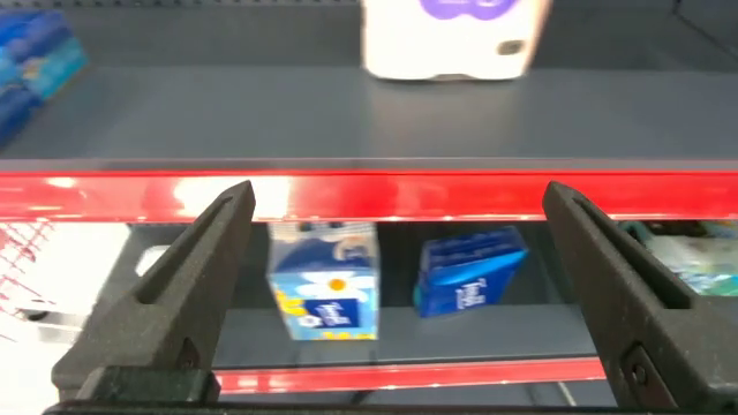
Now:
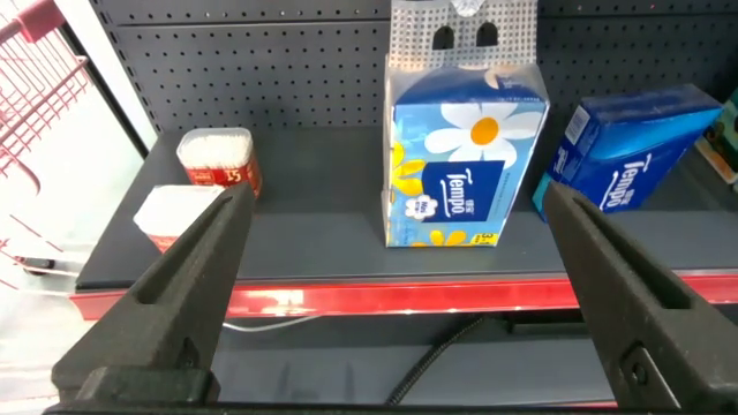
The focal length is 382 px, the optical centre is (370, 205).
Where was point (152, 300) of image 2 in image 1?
on the gripper
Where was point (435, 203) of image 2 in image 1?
[318, 319]
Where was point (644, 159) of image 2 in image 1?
[478, 281]
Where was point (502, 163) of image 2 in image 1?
[356, 299]
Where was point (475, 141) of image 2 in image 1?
[332, 289]
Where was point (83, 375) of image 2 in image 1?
on the gripper
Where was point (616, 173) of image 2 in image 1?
[459, 290]
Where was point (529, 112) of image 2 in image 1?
[364, 276]
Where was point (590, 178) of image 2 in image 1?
[441, 293]
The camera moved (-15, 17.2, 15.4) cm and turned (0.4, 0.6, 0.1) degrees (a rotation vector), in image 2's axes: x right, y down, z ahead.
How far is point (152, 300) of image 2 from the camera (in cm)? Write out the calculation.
In image 1: it moves with the camera, so can't triangulate
Estimated depth ≈ 8.0 cm
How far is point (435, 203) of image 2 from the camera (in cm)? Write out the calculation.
In image 1: (318, 319)
Lens distortion: small
Without the rotation = (318, 319) rotated by (-0.4, -0.6, -0.1) degrees = (314, 322)
Disparity in x = 314 − 435 = -121 px
Pixels from centre = 314 − 370 = -56 px
Depth = (focal length × move right − pixels from centre × move ahead) / disparity = (382 × (-15) − (-56) × 15.4) / (-121) = (-5730 − (-862.4)) / (-121) = -4867.6 / (-121) = 40.2 cm
